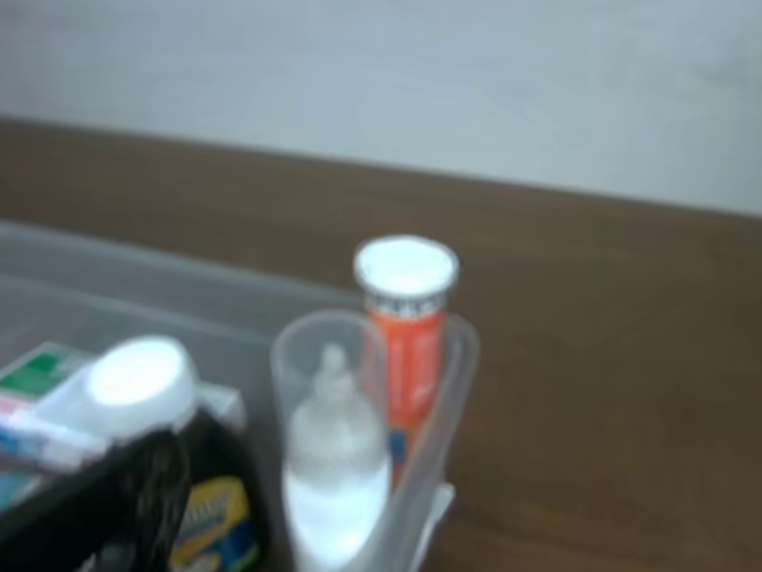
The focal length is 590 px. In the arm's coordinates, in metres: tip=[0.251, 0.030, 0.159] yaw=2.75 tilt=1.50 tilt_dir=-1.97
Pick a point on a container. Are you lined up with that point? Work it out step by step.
Container: pixel (8, 285)
Where the gripper would land if lowered straight down: below the image
Offset right in the image: about -0.246 m
Offset up in the image: about 0.203 m
Image right, in the arm's axes = (cos(yaw), sin(yaw)) = (cos(2.75), sin(2.75)) = (-0.924, 0.382)
Image up, in the arm's axes = (-sin(yaw), cos(yaw)) = (-0.382, -0.924)
Move = offset right * image right + offset up * image up = -0.246 * (-0.924, 0.382) + 0.203 * (-0.382, -0.924) = (0.150, -0.282) m
New position = tip + move = (0.251, 0.030) + (0.150, -0.282) = (0.401, -0.252) m
Length of the move = sqrt(0.150^2 + (-0.282)^2) = 0.319 m
Lined up (within 0.02 m)? 0.319 >= 0.02, so no
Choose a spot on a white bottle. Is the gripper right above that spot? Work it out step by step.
White bottle: pixel (337, 466)
Where the gripper would land if lowered straight down: below the image
Offset right in the image: about -0.032 m
Offset up in the image: about 0.049 m
Image right, in the arm's axes = (cos(yaw), sin(yaw)) = (cos(2.75), sin(2.75)) = (-0.924, 0.382)
Image up, in the arm's axes = (-sin(yaw), cos(yaw)) = (-0.382, -0.924)
Move = offset right * image right + offset up * image up = -0.032 * (-0.924, 0.382) + 0.049 * (-0.382, -0.924) = (0.011, -0.058) m
New position = tip + move = (0.251, 0.030) + (0.011, -0.058) = (0.262, -0.028) m
Length of the move = sqrt(0.011^2 + (-0.058)^2) = 0.059 m
Lined up (within 0.02 m)? 0.059 >= 0.02, so no
